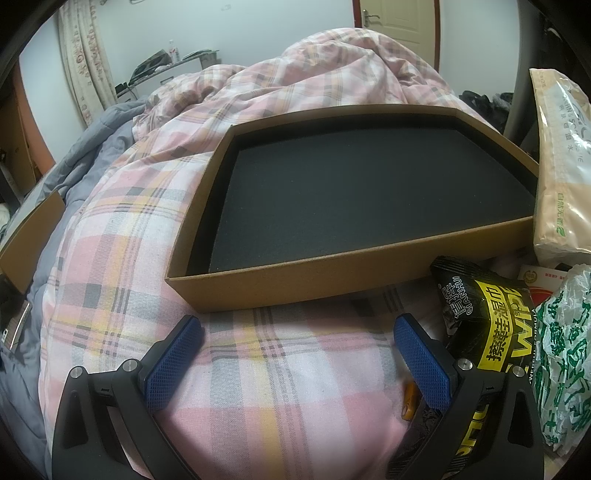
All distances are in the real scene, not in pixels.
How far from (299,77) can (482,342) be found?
0.49 meters

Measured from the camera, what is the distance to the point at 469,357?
0.222ft

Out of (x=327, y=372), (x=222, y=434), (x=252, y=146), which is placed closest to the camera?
(x=222, y=434)

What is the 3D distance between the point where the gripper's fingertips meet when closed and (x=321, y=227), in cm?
5.2

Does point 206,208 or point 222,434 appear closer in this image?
point 222,434

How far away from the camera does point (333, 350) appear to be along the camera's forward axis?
0.303 ft

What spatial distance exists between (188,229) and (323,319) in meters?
0.09

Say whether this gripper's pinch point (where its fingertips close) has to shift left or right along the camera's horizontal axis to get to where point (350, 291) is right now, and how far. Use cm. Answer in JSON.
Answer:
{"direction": "right", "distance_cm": 2.5}

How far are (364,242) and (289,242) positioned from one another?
0.149ft

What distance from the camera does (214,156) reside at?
18.3 cm

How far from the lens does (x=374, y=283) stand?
0.10 m

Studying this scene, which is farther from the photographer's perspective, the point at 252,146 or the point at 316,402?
the point at 252,146

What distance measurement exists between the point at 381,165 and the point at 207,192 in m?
0.15

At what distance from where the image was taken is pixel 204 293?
0.10 metres

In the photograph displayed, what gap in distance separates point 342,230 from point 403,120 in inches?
8.28

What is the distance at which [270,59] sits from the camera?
347 millimetres

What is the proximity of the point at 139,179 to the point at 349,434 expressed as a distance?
9.08 inches

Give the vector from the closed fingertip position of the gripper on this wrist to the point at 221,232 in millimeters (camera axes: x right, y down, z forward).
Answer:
(-57, -47, 28)

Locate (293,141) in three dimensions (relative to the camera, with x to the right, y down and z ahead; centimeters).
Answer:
(-0.6, -12.3, 23.7)

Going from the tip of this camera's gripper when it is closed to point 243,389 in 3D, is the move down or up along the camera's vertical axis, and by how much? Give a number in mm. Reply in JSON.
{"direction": "down", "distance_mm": 20}

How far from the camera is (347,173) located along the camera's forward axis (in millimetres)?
177

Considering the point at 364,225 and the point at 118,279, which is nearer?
the point at 118,279

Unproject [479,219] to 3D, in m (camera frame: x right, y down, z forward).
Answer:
(0.132, -0.022, 0.126)

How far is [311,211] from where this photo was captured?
0.15m

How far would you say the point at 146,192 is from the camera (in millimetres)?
148

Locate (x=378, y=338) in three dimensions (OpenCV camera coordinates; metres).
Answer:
(0.038, 0.043, 0.098)

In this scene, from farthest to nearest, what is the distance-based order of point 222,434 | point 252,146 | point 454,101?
point 454,101
point 252,146
point 222,434
